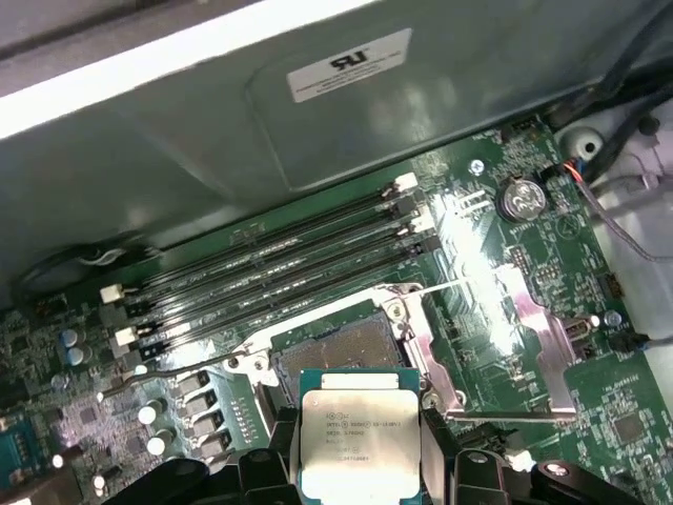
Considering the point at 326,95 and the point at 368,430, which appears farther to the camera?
the point at 368,430

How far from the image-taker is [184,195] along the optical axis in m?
0.15

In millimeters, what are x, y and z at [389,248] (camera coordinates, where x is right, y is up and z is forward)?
(26, 4, 203)

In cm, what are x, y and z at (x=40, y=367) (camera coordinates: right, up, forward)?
(-14.5, -5.4, 20.0)

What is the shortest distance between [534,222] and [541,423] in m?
0.10

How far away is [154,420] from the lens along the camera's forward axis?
0.635 feet

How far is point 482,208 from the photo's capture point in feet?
0.68

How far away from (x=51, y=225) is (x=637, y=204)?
10.70 inches

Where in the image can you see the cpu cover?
(542, 337)

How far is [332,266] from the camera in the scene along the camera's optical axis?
0.20 metres

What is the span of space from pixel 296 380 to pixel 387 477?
0.07 meters

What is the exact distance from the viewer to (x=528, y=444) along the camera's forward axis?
7.91 inches

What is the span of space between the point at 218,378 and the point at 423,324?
0.10 metres

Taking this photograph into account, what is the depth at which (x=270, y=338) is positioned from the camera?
0.660ft

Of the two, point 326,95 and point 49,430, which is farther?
point 49,430

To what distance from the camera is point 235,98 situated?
0.09 meters

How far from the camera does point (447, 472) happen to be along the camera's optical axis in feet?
0.36

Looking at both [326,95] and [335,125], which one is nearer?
[326,95]
